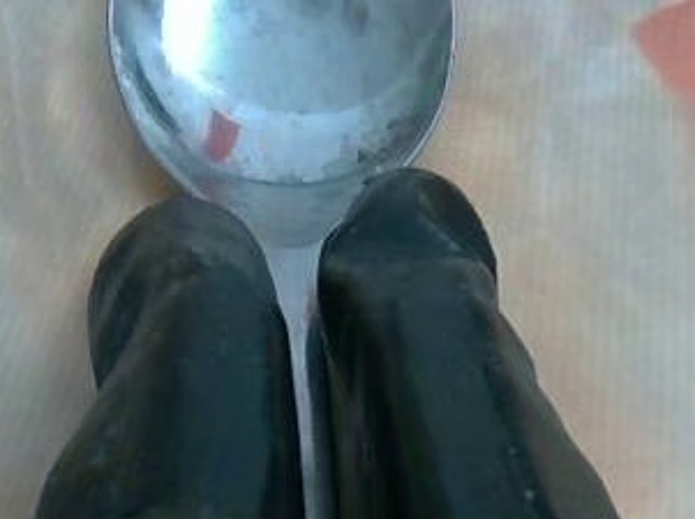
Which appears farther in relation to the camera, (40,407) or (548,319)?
(548,319)

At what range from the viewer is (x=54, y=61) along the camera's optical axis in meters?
0.11

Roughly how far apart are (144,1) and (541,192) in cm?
5.3

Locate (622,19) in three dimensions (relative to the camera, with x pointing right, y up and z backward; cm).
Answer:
(3.3, 2.9, -11.9)

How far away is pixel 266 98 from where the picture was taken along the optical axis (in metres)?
0.11

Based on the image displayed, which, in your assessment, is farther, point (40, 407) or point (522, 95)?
point (522, 95)

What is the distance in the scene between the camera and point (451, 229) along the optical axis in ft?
0.31

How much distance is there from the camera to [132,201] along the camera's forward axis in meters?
0.11

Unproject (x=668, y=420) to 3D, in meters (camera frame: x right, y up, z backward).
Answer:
(0.033, -0.017, -0.098)

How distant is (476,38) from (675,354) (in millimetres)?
46

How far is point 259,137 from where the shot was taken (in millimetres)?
110

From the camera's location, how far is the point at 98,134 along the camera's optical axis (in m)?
0.11

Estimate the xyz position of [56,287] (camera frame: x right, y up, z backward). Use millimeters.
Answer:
(-32, -3, -98)

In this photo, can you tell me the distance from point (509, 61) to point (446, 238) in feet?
0.12

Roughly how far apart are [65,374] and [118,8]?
0.04 meters

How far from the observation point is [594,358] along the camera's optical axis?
11.2 centimetres

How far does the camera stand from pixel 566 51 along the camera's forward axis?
11.7 centimetres

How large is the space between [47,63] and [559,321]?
6.9 centimetres

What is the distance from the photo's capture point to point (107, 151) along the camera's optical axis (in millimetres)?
109

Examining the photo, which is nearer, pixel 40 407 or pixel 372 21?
pixel 40 407
